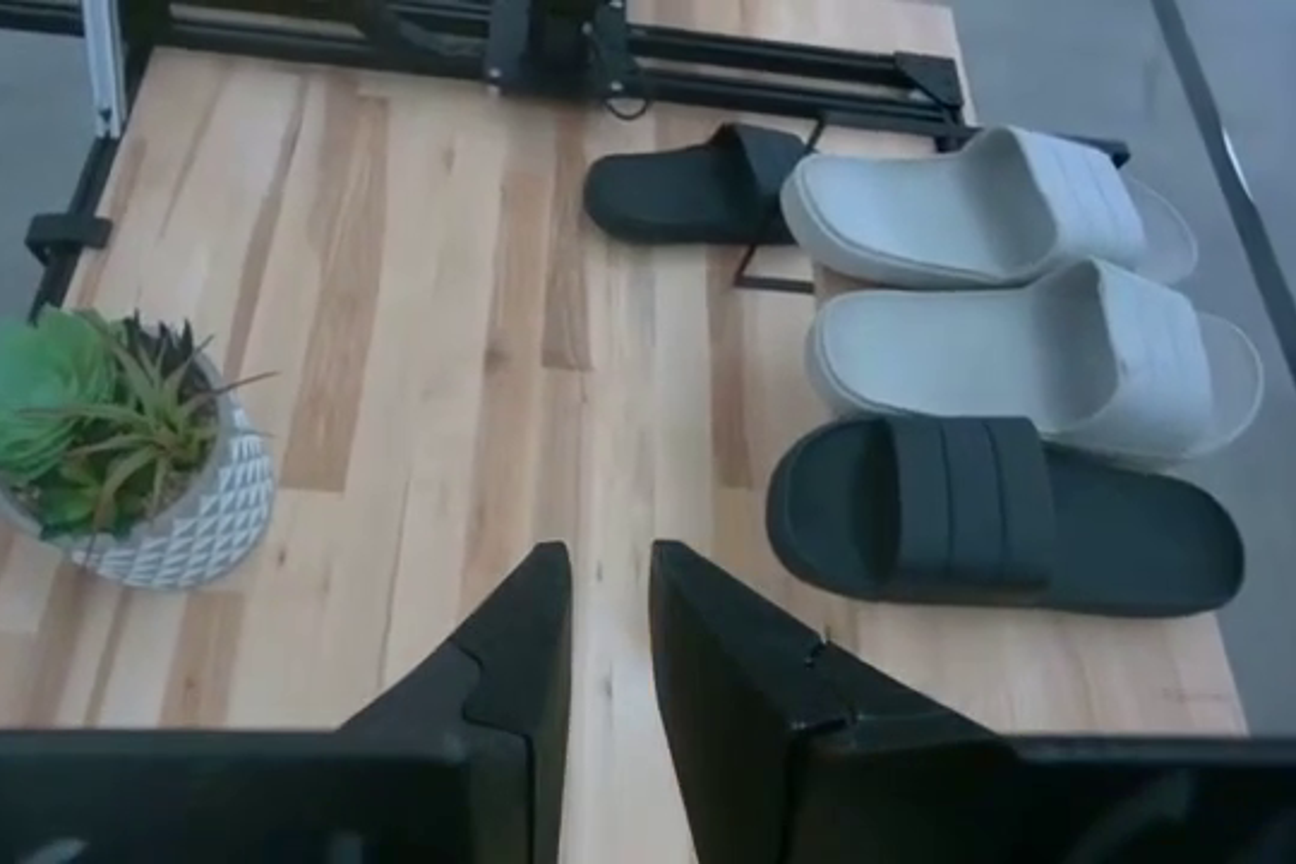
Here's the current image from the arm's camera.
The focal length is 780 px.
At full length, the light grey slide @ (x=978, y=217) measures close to 199 mm.
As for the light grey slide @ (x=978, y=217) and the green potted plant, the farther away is the light grey slide.
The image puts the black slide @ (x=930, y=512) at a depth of 358 mm.
